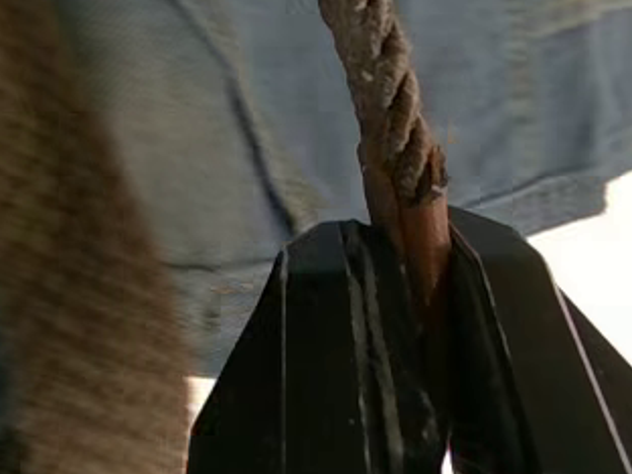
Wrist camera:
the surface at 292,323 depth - 69 mm
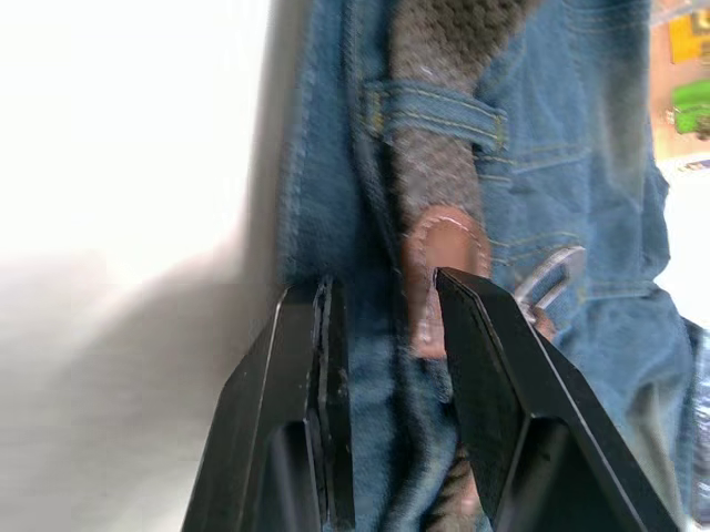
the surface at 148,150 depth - 87 mm
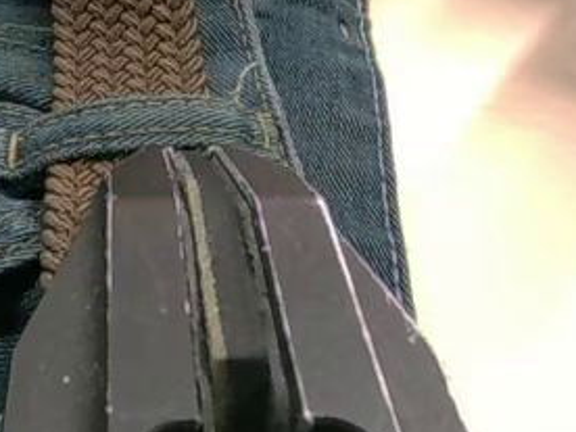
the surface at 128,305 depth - 63 mm
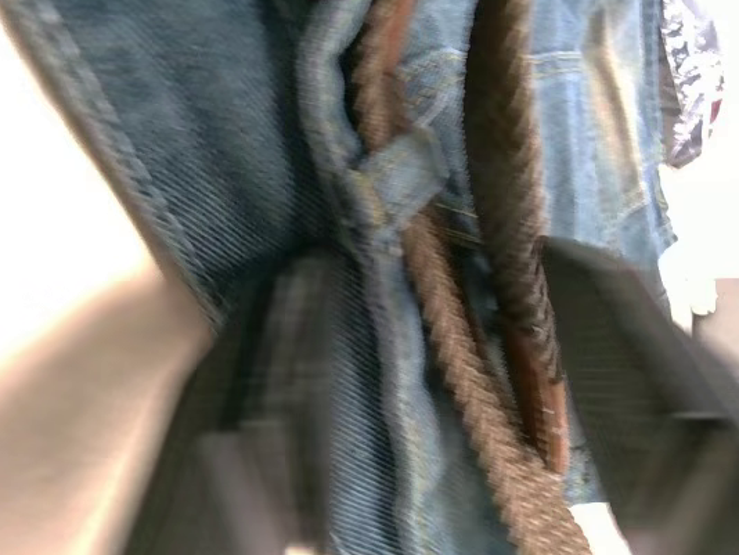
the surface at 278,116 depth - 96 mm
